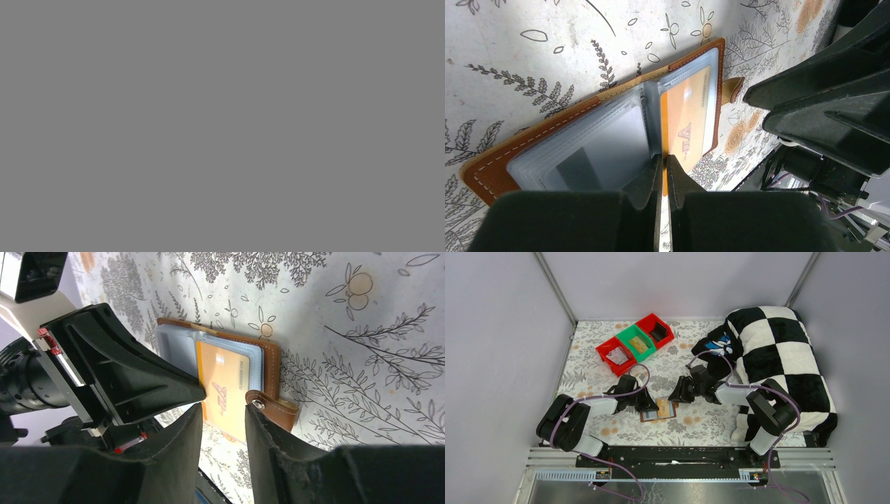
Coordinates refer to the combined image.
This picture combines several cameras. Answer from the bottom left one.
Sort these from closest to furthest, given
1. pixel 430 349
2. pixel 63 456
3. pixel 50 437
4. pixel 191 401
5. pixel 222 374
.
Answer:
pixel 63 456 < pixel 430 349 < pixel 222 374 < pixel 191 401 < pixel 50 437

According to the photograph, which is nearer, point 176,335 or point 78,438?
point 176,335

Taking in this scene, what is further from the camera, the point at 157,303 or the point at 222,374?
the point at 157,303

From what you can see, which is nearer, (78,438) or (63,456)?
(63,456)

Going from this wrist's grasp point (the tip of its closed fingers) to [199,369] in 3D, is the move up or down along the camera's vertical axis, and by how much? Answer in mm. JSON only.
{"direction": "up", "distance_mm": 28}

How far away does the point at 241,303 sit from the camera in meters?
0.16

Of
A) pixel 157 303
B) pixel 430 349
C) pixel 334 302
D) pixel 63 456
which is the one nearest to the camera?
pixel 63 456

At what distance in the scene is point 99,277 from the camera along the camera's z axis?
0.38 meters

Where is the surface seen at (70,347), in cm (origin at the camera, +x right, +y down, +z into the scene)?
(-11.4, -2.4, 16.7)

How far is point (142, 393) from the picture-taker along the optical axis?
0.659 feet

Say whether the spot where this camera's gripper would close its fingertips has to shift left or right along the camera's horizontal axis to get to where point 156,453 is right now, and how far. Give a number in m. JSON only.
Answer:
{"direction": "left", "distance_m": 0.020}

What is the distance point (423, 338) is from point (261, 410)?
0.10 metres

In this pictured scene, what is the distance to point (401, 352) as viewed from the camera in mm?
101

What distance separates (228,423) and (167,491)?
0.467 ft

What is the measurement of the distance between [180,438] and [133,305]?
0.27 meters

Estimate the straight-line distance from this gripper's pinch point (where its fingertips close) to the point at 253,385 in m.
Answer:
0.03

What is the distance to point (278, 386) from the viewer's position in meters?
0.16

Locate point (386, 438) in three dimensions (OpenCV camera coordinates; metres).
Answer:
(0.086, 0.031, 0.118)

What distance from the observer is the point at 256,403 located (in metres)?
0.16

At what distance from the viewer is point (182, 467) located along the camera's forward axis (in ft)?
0.28

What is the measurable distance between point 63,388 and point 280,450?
0.581 ft

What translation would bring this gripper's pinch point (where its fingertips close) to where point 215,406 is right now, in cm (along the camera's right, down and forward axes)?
(-0.8, 0.5, 6.2)

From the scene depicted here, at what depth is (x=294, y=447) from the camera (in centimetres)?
7.6

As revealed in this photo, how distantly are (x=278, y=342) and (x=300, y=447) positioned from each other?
0.09m

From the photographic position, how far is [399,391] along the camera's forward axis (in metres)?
0.11

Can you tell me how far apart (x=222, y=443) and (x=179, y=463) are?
0.574 ft

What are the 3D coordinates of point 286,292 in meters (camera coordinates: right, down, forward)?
(0.036, -0.052, 0.133)
